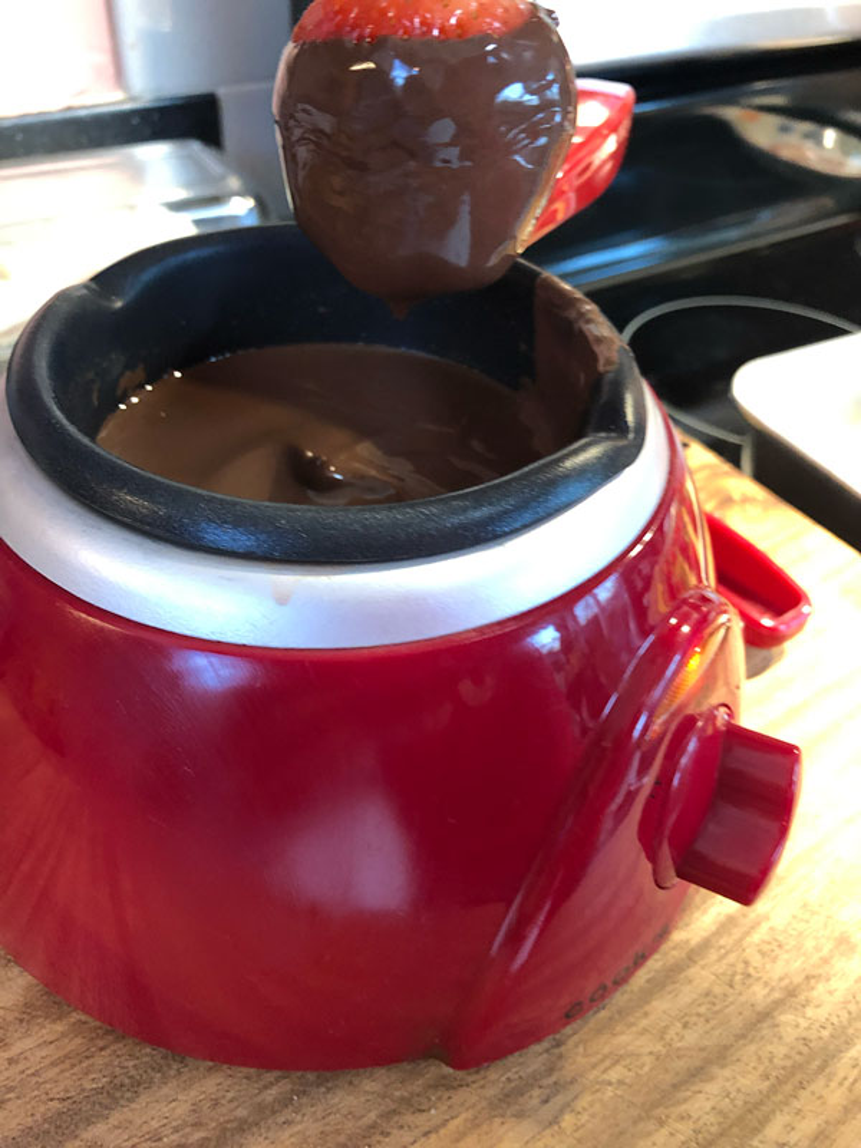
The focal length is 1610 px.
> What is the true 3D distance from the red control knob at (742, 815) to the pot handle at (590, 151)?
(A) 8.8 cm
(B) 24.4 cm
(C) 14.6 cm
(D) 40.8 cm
C
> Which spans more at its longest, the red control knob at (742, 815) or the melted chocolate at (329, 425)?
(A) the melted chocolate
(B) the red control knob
A
